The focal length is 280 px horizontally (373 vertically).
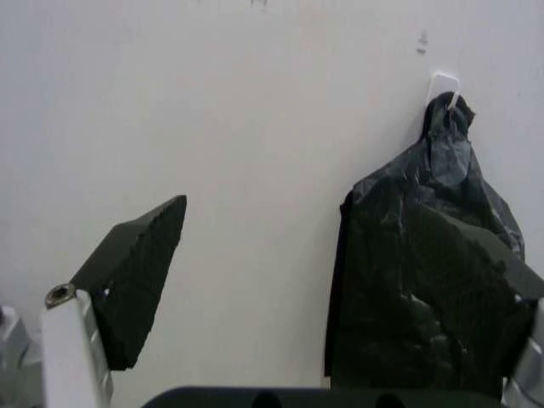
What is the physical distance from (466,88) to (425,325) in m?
0.319

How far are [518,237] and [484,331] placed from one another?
1.680 ft

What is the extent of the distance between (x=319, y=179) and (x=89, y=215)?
0.404 meters

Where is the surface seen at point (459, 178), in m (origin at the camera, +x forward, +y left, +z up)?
(0.445, -0.306, 0.033)

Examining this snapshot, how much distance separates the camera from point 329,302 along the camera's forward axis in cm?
52.7

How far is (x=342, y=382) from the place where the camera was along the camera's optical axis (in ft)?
1.592

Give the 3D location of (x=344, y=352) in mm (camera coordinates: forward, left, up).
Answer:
(477, -129, -191)

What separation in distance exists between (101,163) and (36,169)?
0.106 metres

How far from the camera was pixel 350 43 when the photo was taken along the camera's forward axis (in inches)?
18.24

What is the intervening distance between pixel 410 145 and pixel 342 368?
0.321 meters

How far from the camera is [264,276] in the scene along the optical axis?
1.679ft

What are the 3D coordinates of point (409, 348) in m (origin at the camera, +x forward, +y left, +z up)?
(0.464, -0.235, -0.182)

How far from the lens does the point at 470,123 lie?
454 mm

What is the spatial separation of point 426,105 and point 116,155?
0.541 meters

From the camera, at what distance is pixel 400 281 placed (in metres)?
0.448

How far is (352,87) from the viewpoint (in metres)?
0.474

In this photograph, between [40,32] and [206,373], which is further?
[206,373]

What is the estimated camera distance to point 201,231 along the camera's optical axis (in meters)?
0.492

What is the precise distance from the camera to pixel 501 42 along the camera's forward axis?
47.8 centimetres
